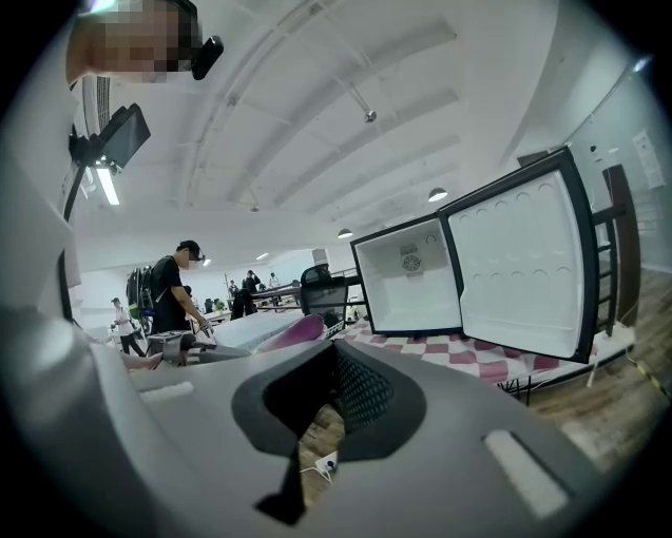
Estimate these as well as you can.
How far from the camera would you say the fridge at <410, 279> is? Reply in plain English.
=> The fridge at <410, 279> is at a depth of 0.82 metres.
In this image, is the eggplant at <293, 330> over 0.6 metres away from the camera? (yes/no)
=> No.
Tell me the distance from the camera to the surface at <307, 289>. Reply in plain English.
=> The surface at <307, 289> lies at roughly 1.48 metres from the camera.
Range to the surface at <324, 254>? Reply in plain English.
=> Measured from the camera, the surface at <324, 254> is 5.82 metres away.
